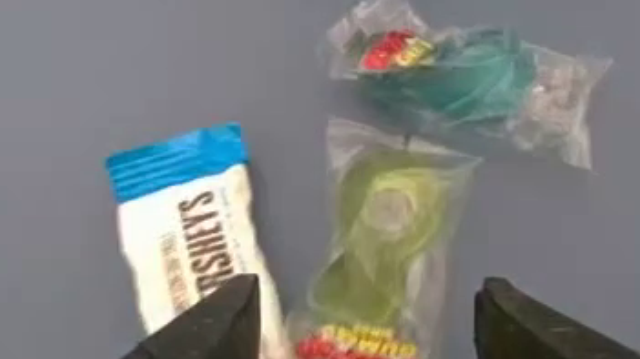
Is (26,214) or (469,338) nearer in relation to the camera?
(469,338)

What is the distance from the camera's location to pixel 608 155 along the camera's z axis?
0.479ft

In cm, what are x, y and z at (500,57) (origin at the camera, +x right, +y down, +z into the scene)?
(4.6, -3.1, 15.0)

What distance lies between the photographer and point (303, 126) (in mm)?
157

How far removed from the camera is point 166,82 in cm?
16.7

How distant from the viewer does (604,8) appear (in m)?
0.164

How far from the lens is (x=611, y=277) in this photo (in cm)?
13.4

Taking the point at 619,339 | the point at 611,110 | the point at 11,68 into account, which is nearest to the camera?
the point at 619,339

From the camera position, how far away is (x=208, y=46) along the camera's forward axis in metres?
0.171

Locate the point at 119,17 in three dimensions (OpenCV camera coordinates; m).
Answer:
(-0.060, -0.049, 0.179)

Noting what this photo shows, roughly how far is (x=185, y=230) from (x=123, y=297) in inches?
1.00

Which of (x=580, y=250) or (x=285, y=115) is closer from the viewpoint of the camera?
(x=580, y=250)

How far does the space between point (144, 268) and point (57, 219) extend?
0.121 feet

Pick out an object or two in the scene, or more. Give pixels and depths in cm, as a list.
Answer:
- blue-and-white bar [186,239]: 13.4 cm

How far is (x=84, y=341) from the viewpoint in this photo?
0.456 feet

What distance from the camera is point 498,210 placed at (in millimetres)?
143

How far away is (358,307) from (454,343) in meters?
0.024

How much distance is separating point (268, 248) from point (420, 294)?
0.038m
